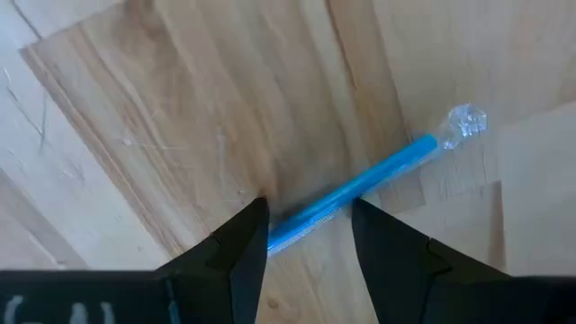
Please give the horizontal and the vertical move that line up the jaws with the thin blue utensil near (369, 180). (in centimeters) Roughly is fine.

2cm right, 2cm up.

